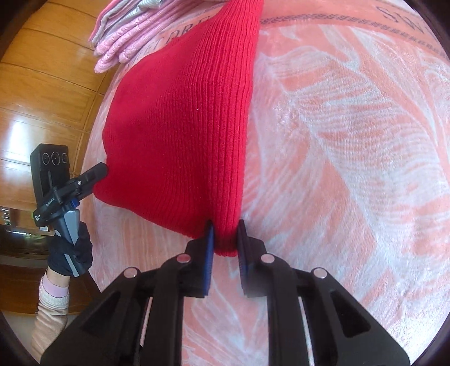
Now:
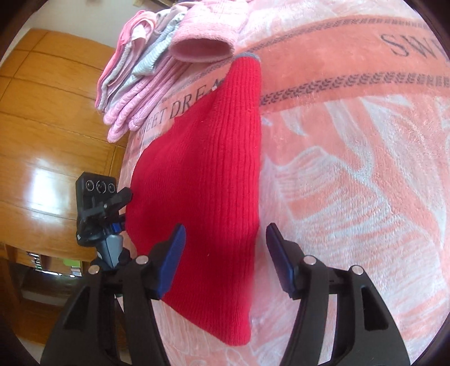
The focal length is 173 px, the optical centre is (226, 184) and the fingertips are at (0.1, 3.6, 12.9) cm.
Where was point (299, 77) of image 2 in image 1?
[298, 10]
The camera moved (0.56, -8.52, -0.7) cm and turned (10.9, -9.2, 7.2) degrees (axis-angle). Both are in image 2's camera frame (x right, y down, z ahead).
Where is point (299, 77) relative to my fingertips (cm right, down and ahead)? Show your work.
In image 1: (298, 10)
Lens distortion: too large to triangulate
Depth by eye ≈ 14.8 cm
Right of the camera ≈ 8.0 cm
Down from the camera ≈ -11.6 cm
From the fingertips = (right, down, depth) - fingertips = (8.0, -11.6, 14.8) - (0.1, 3.6, 12.9) = (7.9, -15.2, 1.9) cm
Would the fingertips close on that exact spot? no
